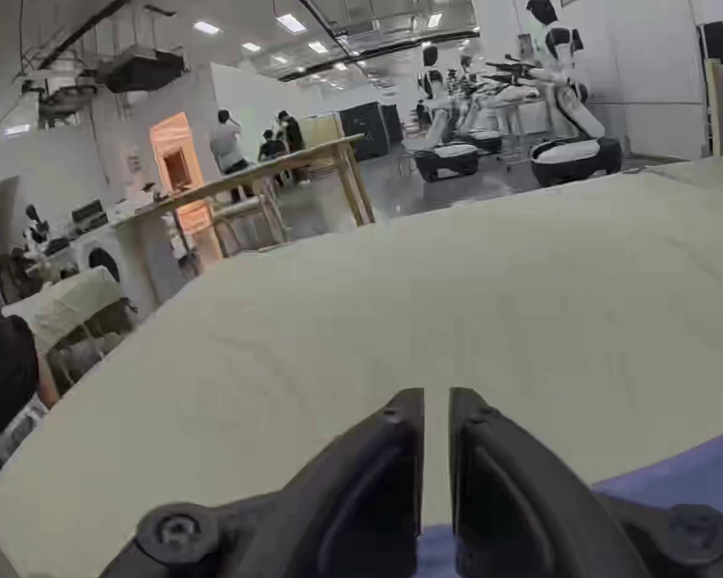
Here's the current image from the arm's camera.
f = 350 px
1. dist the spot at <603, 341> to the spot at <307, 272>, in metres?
0.697 metres
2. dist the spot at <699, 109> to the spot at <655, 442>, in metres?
2.952 metres
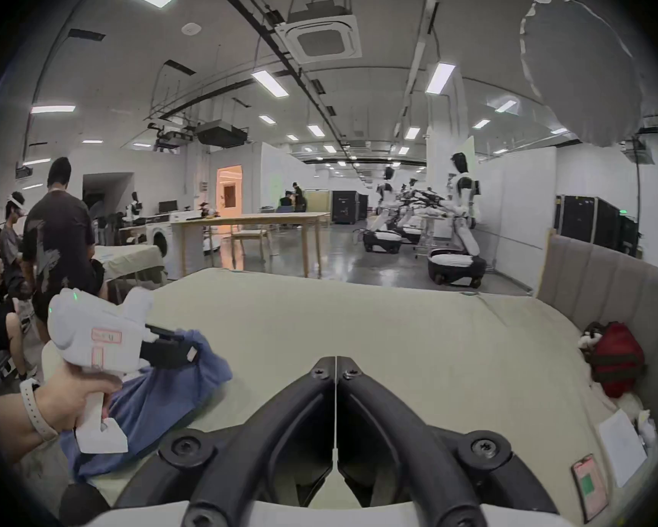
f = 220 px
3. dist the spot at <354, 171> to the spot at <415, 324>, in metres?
8.037 metres
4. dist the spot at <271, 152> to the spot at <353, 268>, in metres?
5.933 metres
